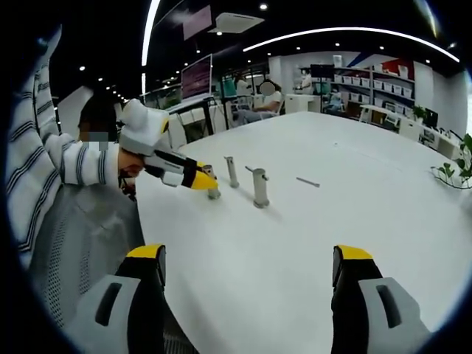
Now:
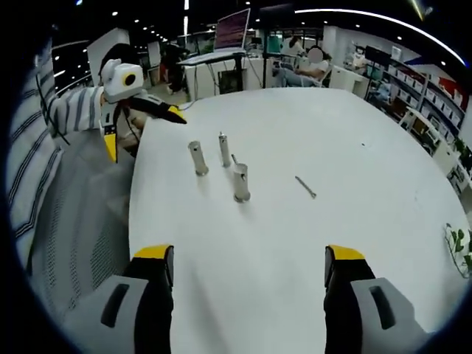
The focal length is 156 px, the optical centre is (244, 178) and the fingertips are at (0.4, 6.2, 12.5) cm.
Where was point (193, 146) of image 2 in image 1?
[206, 169]
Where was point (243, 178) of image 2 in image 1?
[264, 179]
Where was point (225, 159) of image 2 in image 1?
[233, 181]
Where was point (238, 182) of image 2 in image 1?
[258, 186]
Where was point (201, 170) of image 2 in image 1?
[214, 195]
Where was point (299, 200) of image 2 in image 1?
[309, 194]
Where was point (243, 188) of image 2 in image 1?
[263, 192]
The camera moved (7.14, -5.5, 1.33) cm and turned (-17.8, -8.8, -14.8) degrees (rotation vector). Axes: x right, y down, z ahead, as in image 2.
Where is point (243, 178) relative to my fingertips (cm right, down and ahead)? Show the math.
Match in image 1: (264, 179)
Lens distortion: small
Without the rotation = (264, 179) rotated by (17.8, 8.8, 14.8) degrees = (296, 138)
Disparity in x = 296 − 243 = 53 px
Pixels from centre = 296 − 244 = 52 px
Depth = (focal length × move right − pixels from centre × move ahead) ÷ disparity = (156 × 7.14 − 52 × 1.33) ÷ 53 = (1113.84 − 69.16) ÷ 53 = 1044.68 ÷ 53 = 19.7 cm
Right of the camera = (x − centre x) × depth ÷ focal length = (243 − 244) × 19.7 ÷ 156 = -0.1 cm
Down from the camera = (y − centre y) × depth ÷ focal length = (178 − 178) × 19.7 ÷ 156 = 0.0 cm
Offset = (right, down, depth) − fingertips = (-0.1, 0.0, 19.7) − (0.4, 6.2, 12.5) = (-0.5, -6.2, 7.2) cm
Would the fingertips close on that exact spot? no
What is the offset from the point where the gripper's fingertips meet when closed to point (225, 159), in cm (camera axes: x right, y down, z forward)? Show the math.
Match in image 1: (233, 181)
Lens distortion: small
Without the rotation = (233, 181) rotated by (17.8, 8.8, 14.8) degrees = (263, 132)
Disparity in x = 263 − 225 = 38 px
Pixels from centre = 263 − 244 = 19 px
Depth = (focal length × move right − pixels from centre × move ahead) ÷ disparity = (156 × 7.14 − 19 × 1.33) ÷ 38 = (1113.84 − 25.27) ÷ 38 = 1088.57 ÷ 38 = 28.6 cm
Right of the camera = (x − centre x) × depth ÷ focal length = (225 − 244) × 28.6 ÷ 156 = -3.5 cm
Down from the camera = (y − centre y) × depth ÷ focal length = (159 − 178) × 28.6 ÷ 156 = -3.5 cm
Offset = (right, down, depth) − fingertips = (-3.5, -3.5, 28.6) − (0.4, 6.2, 12.5) = (-3.9, -9.7, 16.1) cm
Would the fingertips close on that exact spot? no
